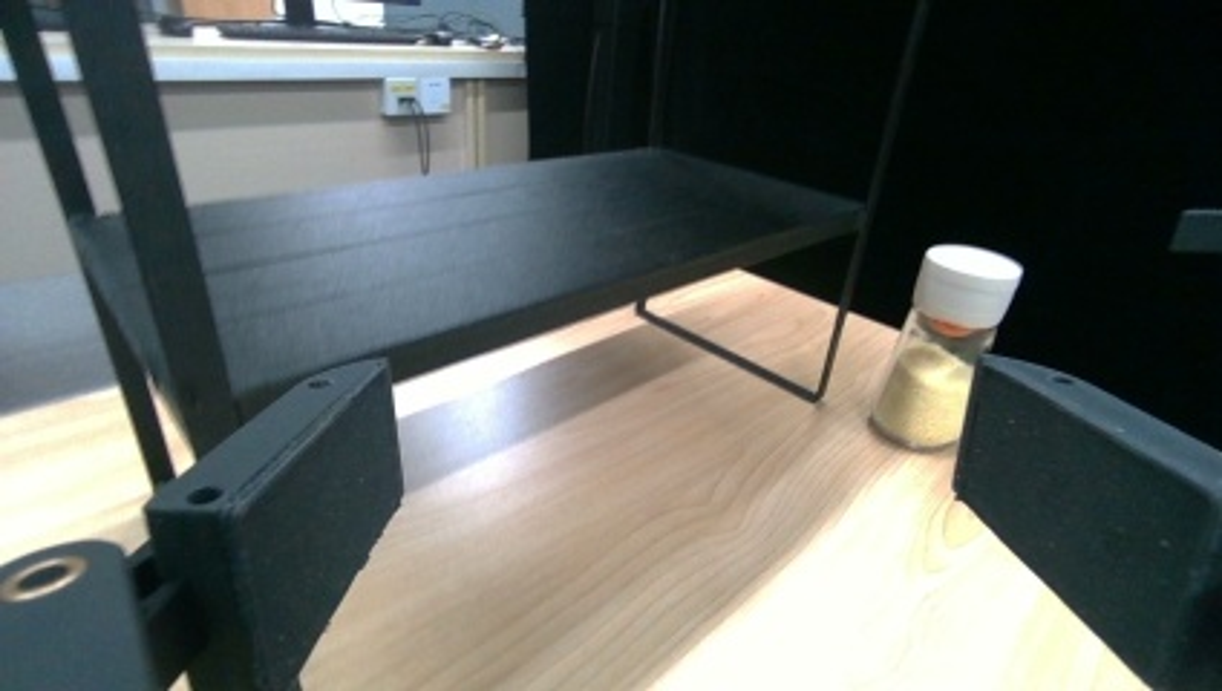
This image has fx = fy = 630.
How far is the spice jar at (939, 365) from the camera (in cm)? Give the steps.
Real size ≈ 16.7 cm
Opposite edges: (912, 446), (978, 250)
Apparent size = √((978 − 912)² + (446 − 250)²) = 207 px
Distance from the camera = focal length × real size / apparent size = 630 × 16.7 / 207 = 50.8 cm
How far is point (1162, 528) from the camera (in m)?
0.066
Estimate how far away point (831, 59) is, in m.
1.106
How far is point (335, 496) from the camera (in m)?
0.077
